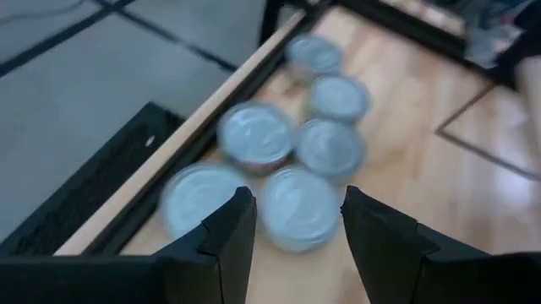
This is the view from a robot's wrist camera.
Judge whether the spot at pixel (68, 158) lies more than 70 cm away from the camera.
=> yes
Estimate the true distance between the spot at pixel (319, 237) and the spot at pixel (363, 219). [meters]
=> The distance is about 0.193 m.
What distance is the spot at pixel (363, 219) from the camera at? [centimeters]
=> About 8.4 cm from the camera.
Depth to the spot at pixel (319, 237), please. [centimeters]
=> Around 26.6 cm.
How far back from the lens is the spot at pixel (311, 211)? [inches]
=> The camera is 11.0 in from the spot at pixel (311, 211).
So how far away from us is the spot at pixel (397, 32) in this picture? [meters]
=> 0.548 m, roughly.
